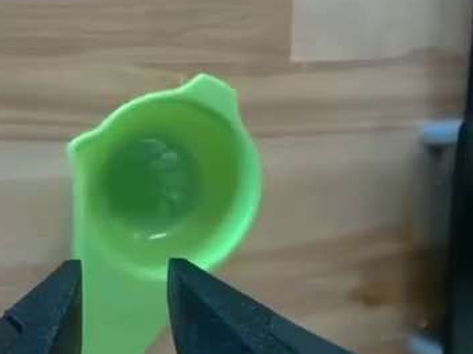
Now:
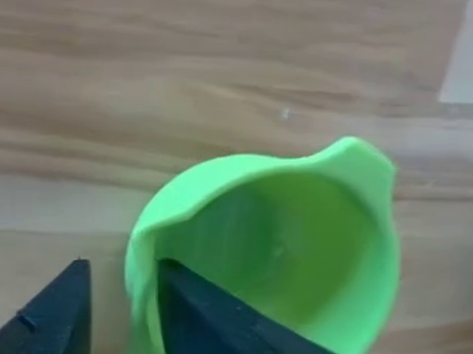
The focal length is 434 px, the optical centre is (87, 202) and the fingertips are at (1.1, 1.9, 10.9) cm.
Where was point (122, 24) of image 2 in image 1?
[62, 33]
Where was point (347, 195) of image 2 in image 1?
[210, 114]
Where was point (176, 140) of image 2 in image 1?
[108, 104]
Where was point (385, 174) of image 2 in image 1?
[230, 97]
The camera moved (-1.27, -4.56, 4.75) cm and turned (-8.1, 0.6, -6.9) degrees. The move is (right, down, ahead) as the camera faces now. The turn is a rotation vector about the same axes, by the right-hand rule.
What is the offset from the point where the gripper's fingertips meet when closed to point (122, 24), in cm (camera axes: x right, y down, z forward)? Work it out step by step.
Same point in image 1: (62, 33)
Lens distortion: small
Corrected for the turn = (62, 33) rotated by (8.1, -0.6, 6.9) degrees = (81, -45)
Disparity in y = -45 − 24 = -69 px
Pixels from centre = -45 − 202 = -247 px
Depth = (focal length × move down − pixels from centre × move ahead) ÷ disparity = (434 × (-4.56) − (-247) × 4.75) ÷ (-69) = (-1979.04 − (-1173.25)) ÷ (-69) = -805.79 ÷ (-69) = 11.7 cm
Right of the camera = (x − centre x) × depth ÷ focal length = (122 − 87) × 11.7 ÷ 434 = 0.9 cm
Down from the camera = (y − centre y) × depth ÷ focal length = (24 − 202) × 11.7 ÷ 434 = -4.8 cm
Offset = (right, down, depth) − fingertips = (0.9, -4.8, 11.7) − (1.1, 1.9, 10.9) = (-0.2, -6.7, 0.8) cm
If I closed now, would that point be between the fingertips? no
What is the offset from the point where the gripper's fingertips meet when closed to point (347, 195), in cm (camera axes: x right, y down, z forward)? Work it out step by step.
Same point in image 1: (210, 114)
Lens distortion: small
Corrected for the turn = (210, 114) rotated by (8.1, -0.6, 6.9) degrees = (223, 64)
Disparity in y = 64 − 195 = -131 px
Pixels from centre = 64 − 202 = -138 px
Depth = (focal length × move down − pixels from centre × move ahead) ÷ disparity = (434 × (-4.56) − (-138) × 4.75) ÷ (-131) = (-1979.04 − (-655.5)) ÷ (-131) = -1323.54 ÷ (-131) = 10.1 cm
Right of the camera = (x − centre x) × depth ÷ focal length = (347 − 87) × 10.1 ÷ 434 = 6.1 cm
Down from the camera = (y − centre y) × depth ÷ focal length = (195 − 202) × 10.1 ÷ 434 = -0.2 cm
Offset = (right, down, depth) − fingertips = (6.1, -0.2, 10.1) − (1.1, 1.9, 10.9) = (5.0, -2.1, -0.8) cm
If I closed now, would that point be between the fingertips? no
